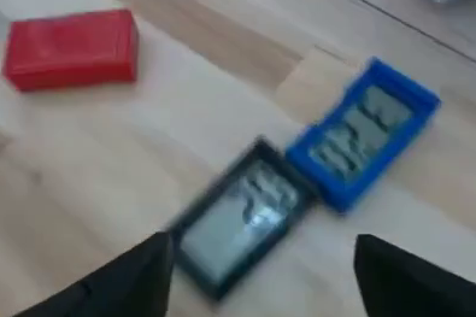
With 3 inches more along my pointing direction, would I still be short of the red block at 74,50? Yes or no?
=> Yes
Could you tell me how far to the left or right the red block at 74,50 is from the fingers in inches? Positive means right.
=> -3.4
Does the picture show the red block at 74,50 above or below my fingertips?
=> Above
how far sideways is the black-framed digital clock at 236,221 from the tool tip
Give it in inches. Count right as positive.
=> -0.3
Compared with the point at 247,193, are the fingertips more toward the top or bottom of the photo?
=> Bottom
